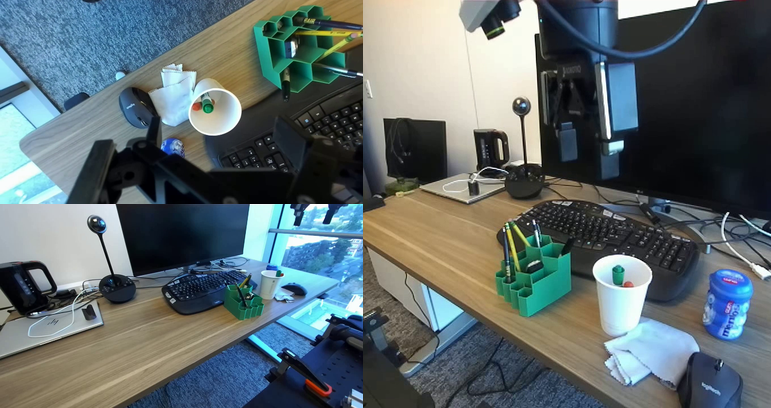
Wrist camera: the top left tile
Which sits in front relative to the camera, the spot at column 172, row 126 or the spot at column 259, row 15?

Should be the spot at column 259, row 15.

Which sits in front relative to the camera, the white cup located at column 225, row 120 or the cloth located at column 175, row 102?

Should be the white cup.

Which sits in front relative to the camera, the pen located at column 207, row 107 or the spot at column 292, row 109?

Should be the pen located at column 207, row 107.

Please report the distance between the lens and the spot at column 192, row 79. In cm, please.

Its depth is about 43.3 centimeters.

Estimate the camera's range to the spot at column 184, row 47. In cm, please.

Close to 41.7 centimeters.

